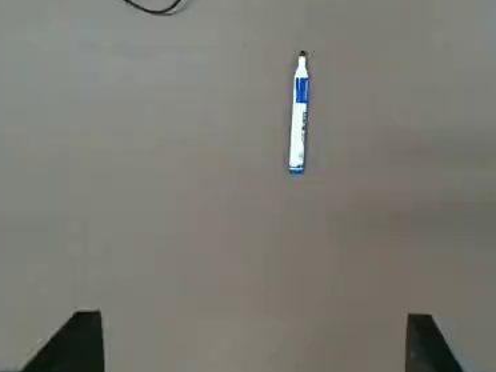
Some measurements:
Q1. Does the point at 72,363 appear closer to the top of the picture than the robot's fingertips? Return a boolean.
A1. False.

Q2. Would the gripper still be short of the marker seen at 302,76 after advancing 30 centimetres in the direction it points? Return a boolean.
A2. true

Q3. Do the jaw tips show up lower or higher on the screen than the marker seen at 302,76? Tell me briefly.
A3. The jaw tips are lower in the shot.

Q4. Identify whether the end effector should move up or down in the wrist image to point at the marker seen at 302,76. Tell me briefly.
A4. Needs to go up.

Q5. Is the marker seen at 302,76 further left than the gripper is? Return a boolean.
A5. false

